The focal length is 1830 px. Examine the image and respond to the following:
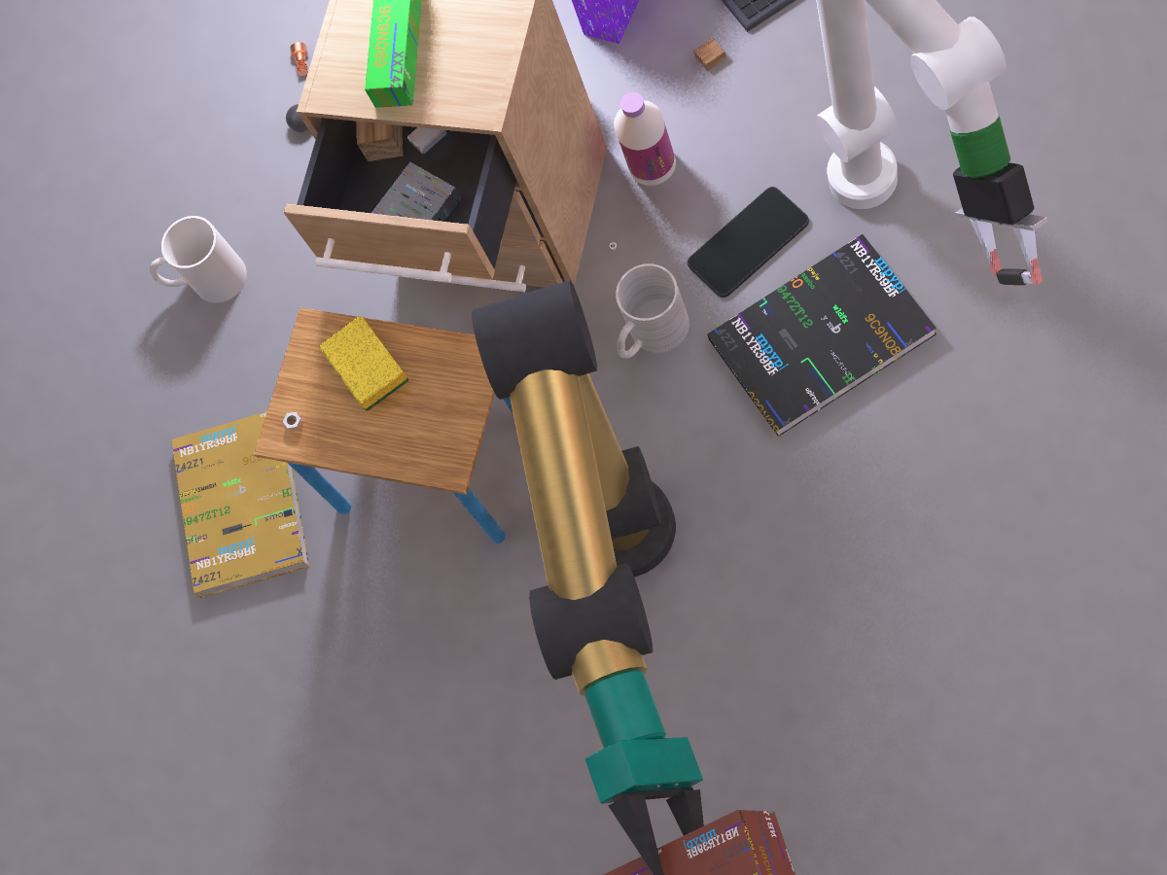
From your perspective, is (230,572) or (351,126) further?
(230,572)

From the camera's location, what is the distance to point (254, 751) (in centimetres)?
233.5

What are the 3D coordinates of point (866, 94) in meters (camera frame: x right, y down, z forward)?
(0.340, -0.413, 2.207)

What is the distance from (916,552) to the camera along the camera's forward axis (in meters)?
2.256

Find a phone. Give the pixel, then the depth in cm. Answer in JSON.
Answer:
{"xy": [748, 241], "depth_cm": 243.9}

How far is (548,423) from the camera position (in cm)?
191.4

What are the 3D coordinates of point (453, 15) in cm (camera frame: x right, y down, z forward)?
(-15.3, -49.7, 215.8)

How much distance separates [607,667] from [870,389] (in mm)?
628

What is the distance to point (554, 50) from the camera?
7.361ft

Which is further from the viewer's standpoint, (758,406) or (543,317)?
(758,406)

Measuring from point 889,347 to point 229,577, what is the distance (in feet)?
2.968

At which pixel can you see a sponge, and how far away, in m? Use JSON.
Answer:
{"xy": [363, 363], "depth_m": 2.182}

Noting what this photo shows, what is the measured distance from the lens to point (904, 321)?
92.21 inches

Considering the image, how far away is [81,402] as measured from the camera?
8.407 ft

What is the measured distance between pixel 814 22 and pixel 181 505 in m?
1.090

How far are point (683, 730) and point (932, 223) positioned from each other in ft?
2.432

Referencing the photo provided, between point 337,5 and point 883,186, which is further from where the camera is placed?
point 883,186

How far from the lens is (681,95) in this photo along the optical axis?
254.5 centimetres

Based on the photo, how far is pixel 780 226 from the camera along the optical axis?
243.7 centimetres
